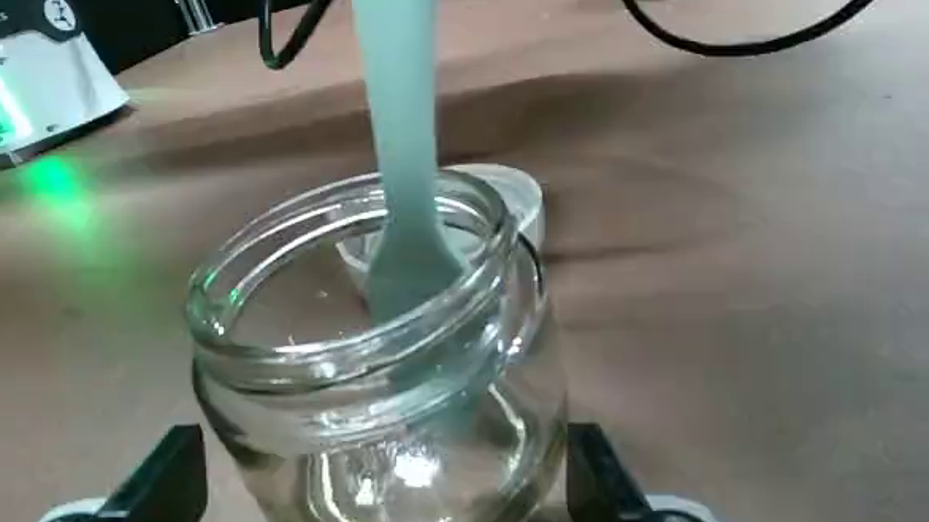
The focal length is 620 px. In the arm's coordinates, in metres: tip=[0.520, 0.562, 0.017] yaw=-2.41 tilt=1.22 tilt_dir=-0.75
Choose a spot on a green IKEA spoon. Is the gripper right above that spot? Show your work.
Green IKEA spoon: at (393, 70)
Going straight down, the gripper lands at: (409, 480)
Error right in the image ≈ 0.023 m, after correcting for the viewing angle (in raw pixels, the point is left of the landing spot)
Error up in the image ≈ 0.015 m
Image right, in the arm's axes = (cos(yaw), sin(yaw)) = (cos(-2.41), sin(-2.41)) = (-0.744, -0.668)
Image up, in the arm's axes = (-sin(yaw), cos(yaw)) = (0.668, -0.744)
Move = error right × image right + error up × image up = 0.023 × (-0.744, -0.668) + 0.015 × (0.668, -0.744) = (-0.007, -0.027) m
New position = tip + move = (0.520, 0.562) + (-0.007, -0.027) = (0.513, 0.535) m
Distance to move = √((-0.007)² + (-0.027)²) = 0.028 m
Lined up (within 0.02 m)? 0.028 ≥ 0.02, so no
